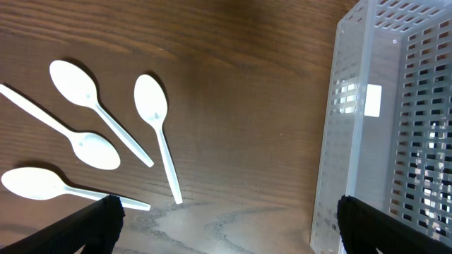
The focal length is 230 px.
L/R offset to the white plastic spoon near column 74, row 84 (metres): left by 0.188
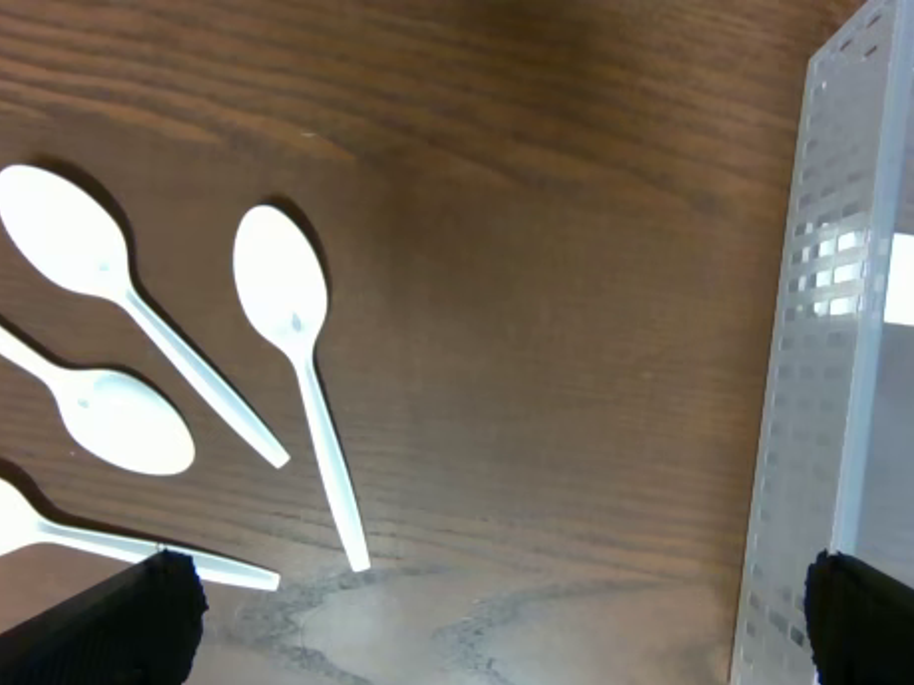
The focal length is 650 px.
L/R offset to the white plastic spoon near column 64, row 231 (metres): left by 0.188
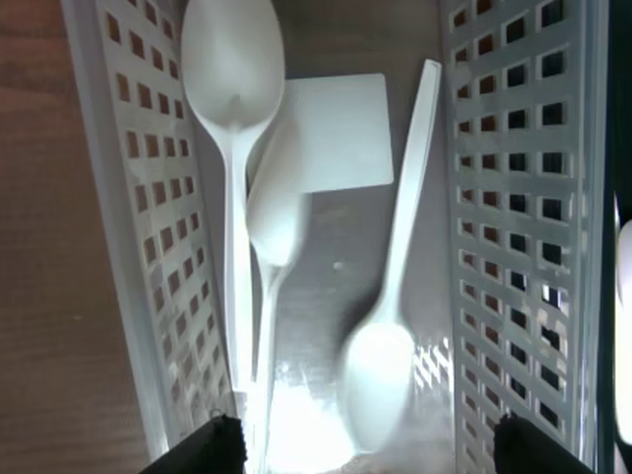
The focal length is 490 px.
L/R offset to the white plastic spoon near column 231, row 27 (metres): left by 0.049
